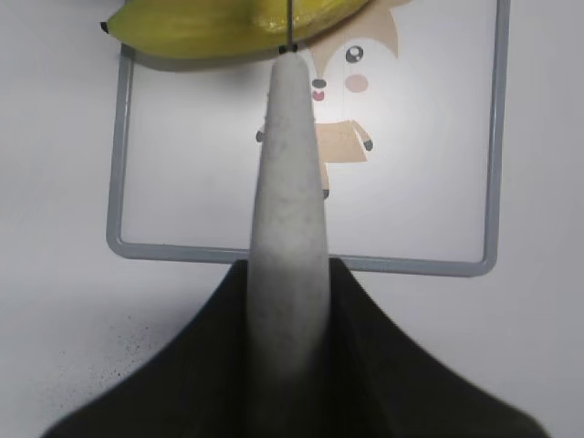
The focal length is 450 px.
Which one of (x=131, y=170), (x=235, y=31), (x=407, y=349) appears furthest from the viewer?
(x=131, y=170)

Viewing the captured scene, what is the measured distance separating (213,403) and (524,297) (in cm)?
24.6

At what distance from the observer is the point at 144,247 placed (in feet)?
0.830

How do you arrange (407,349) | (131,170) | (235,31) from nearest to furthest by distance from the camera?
(407,349), (235,31), (131,170)

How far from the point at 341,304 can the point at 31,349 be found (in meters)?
0.236

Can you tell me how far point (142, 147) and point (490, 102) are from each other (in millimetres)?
200

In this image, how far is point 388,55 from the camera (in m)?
0.258

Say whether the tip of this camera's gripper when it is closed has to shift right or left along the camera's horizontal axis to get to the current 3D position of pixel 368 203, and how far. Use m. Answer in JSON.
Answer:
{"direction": "right", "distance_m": 0.044}

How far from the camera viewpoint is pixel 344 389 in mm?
82

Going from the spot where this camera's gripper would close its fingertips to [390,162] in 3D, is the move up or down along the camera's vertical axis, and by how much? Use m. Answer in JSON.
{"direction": "up", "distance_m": 0.048}

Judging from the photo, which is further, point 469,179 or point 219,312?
point 469,179

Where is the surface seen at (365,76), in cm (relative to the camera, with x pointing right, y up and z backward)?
(4.1, 7.2, -25.7)

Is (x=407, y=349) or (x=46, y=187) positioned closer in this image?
(x=407, y=349)

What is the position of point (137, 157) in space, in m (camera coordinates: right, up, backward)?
(-0.089, 0.025, -0.254)

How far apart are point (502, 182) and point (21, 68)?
0.283 meters

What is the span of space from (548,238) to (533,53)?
10.8 cm

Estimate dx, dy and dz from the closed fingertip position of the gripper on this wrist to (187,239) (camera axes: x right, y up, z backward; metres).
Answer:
(-0.059, 0.004, -0.132)

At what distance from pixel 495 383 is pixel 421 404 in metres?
0.235

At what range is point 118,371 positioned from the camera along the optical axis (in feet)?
0.843

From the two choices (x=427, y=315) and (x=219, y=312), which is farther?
(x=427, y=315)

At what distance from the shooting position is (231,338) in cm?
8.1

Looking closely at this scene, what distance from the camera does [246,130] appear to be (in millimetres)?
255

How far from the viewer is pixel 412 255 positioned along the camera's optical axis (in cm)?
25.5

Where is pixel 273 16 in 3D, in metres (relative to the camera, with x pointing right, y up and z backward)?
(-0.010, 0.093, -0.227)

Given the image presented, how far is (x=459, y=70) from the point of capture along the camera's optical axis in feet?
0.847

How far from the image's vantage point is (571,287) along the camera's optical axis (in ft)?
0.854

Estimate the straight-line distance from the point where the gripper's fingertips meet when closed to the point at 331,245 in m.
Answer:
0.136
